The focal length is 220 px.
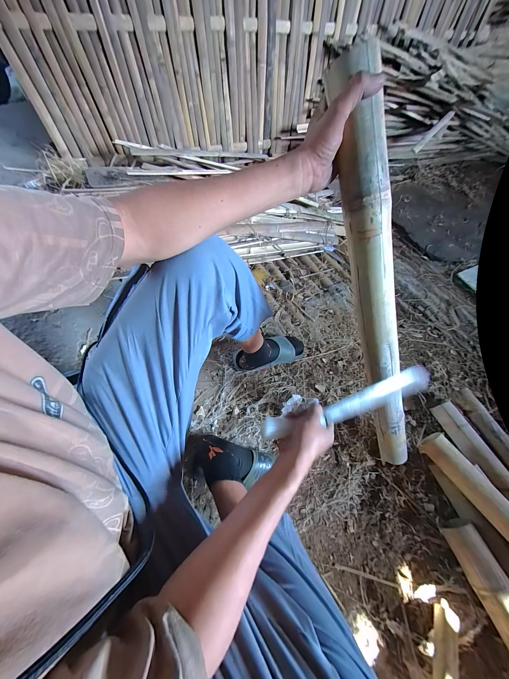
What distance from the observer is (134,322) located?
37.1 centimetres

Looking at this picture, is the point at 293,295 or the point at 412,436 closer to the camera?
the point at 412,436

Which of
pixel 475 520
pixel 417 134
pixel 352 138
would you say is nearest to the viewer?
pixel 352 138

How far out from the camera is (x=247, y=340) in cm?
64.7

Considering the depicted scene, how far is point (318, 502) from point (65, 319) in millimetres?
1103

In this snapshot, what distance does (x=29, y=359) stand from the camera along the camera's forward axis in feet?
0.810

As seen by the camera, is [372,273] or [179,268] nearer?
[179,268]

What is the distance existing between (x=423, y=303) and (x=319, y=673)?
1.290 meters

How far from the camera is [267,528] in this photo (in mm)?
294

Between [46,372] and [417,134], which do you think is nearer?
[46,372]

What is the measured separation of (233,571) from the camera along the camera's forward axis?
25.8 cm

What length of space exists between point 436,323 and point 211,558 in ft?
4.121

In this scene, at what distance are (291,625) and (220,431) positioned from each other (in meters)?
0.453

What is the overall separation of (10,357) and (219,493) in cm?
44.9

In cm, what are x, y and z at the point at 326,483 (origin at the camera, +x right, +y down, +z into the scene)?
(20.8, 41.7, 63.8)

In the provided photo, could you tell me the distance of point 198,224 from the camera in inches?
12.53

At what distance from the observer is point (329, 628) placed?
30.4 cm

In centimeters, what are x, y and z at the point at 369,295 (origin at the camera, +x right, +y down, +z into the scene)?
(21.3, -8.1, 40.9)

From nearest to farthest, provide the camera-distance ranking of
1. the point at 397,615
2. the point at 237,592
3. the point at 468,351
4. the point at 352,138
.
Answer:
the point at 237,592 → the point at 352,138 → the point at 397,615 → the point at 468,351

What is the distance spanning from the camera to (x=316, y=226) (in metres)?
1.210

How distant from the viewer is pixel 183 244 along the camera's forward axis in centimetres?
33.3

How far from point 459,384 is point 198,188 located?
44.96 inches

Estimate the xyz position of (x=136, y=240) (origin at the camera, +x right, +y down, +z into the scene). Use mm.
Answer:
(-170, -142, 316)
